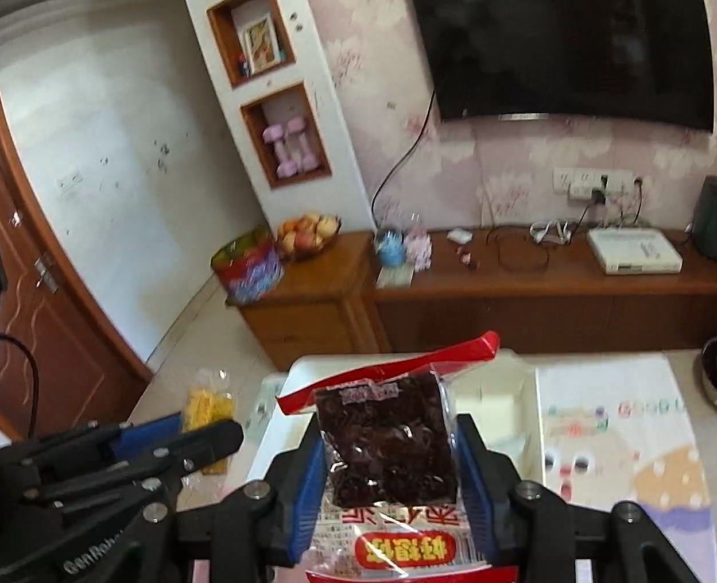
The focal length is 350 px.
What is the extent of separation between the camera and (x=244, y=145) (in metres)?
1.275

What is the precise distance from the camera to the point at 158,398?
66.78 inches

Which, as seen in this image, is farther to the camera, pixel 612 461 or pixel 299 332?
pixel 299 332

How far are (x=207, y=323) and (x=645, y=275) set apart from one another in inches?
91.42

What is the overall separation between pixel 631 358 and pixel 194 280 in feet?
8.220

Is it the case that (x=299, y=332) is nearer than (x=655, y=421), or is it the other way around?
(x=655, y=421)

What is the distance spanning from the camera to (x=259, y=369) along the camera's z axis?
5.329 ft

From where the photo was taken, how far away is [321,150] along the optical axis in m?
1.229

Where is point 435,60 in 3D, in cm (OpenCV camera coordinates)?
(22.8, -77.0, 95.5)

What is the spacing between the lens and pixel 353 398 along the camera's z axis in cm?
10.3

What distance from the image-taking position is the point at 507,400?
0.408 meters

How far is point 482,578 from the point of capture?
0.070 meters

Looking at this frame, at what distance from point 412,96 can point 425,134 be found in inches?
6.08

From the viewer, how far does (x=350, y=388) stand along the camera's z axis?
4.12 inches

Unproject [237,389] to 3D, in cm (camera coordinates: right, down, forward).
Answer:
(-58.7, 45.4, 156.2)

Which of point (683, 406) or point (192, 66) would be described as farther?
point (192, 66)

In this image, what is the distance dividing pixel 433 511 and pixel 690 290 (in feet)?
4.225

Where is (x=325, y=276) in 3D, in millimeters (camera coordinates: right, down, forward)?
(-109, -50, 1164)

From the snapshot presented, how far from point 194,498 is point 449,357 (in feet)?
4.460

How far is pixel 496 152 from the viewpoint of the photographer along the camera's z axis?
1149 millimetres

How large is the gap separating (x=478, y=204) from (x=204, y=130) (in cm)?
216.1

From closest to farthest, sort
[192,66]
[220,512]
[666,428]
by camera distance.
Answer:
[220,512] < [666,428] < [192,66]

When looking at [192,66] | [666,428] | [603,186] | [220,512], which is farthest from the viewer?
[192,66]
